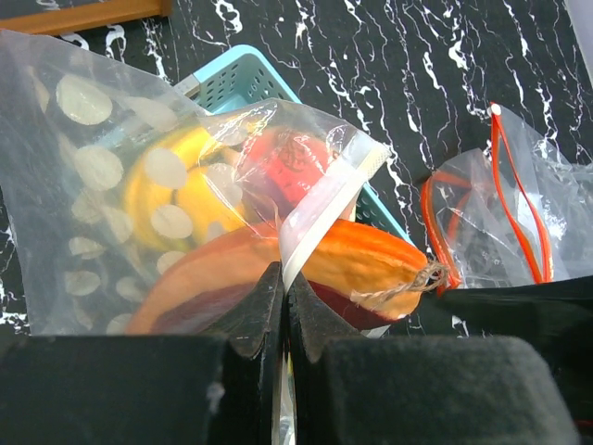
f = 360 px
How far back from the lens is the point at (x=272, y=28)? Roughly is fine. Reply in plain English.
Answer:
Along the camera's viewing axis, the point at (x=272, y=28) is 17 in out.
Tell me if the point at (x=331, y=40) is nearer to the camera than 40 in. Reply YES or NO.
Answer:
YES.
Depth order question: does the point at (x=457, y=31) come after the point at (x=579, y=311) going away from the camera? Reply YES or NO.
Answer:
YES.
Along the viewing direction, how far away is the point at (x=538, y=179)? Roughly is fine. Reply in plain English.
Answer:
The point at (x=538, y=179) is at a depth of 19 in.
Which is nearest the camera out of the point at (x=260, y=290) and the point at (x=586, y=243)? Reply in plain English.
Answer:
Comparing the point at (x=260, y=290) and the point at (x=586, y=243), the smaller distance from the camera belongs to the point at (x=260, y=290).
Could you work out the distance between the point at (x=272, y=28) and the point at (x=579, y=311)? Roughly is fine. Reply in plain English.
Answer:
A string stretched from the point at (x=272, y=28) to the point at (x=579, y=311) would measure 16 in.
